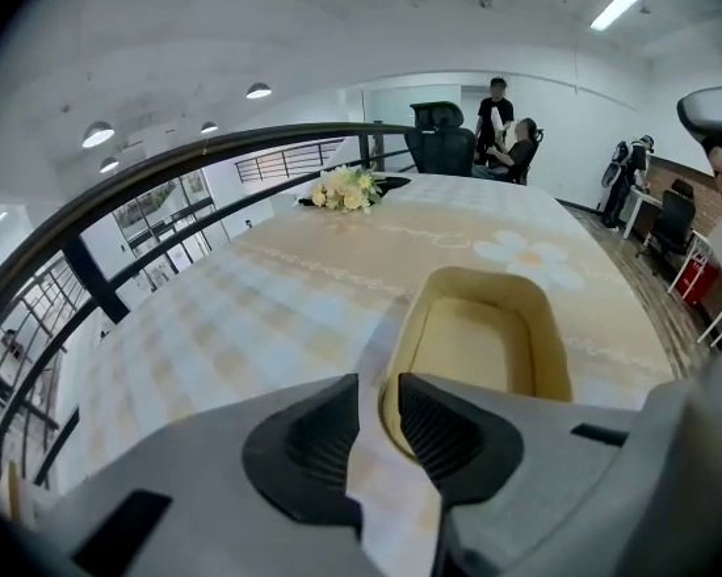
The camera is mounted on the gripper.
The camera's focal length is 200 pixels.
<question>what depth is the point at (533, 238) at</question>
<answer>0.289 metres.</answer>
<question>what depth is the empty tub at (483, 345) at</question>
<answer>0.138 metres.</answer>
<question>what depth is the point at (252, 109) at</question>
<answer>4.029 metres.</answer>
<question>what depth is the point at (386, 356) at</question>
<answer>0.172 metres.</answer>
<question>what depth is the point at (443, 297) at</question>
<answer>0.165 metres.</answer>
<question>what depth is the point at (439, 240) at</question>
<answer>0.313 metres.</answer>
